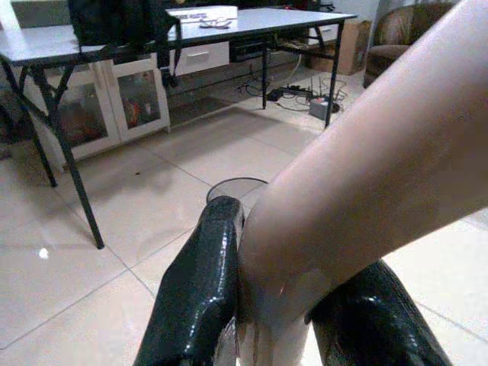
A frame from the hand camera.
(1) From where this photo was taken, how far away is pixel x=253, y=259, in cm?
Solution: approximately 6.3 cm
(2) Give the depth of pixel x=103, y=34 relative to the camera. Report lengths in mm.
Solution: approximately 874 mm
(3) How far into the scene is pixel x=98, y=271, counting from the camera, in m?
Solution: approximately 1.040 m
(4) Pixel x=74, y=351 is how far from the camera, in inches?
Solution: approximately 32.5 in
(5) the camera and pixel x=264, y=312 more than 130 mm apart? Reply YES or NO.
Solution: NO
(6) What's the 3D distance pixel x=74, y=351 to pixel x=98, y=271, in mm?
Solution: approximately 266 mm
